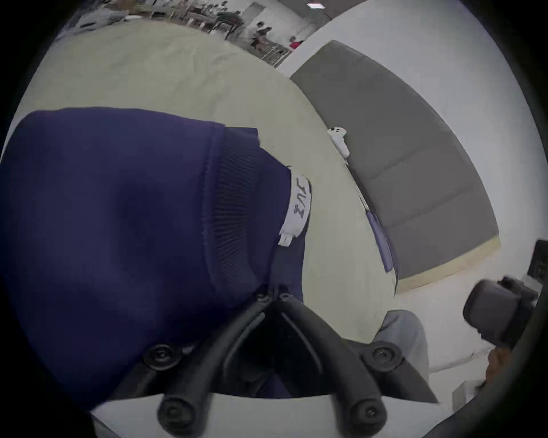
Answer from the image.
Query: Say how much deeper pixel (398, 110) sits than pixel (314, 257). A rough figure will do.
Result: 19 centimeters
Query: Q: distance between pixel (398, 110) and pixel (242, 253)? A rough figure will do.
Result: 61 centimeters
Query: Is pixel (329, 281) in front of pixel (177, 163), as seen from the camera? Return a boolean.
Result: False
Query: Compare the depth of pixel (284, 119) and pixel (242, 253). Which is farther?
Result: Pixel (284, 119)
Query: How far back from the lens is pixel (294, 96)? A rough figure will do.
Result: 45 centimeters
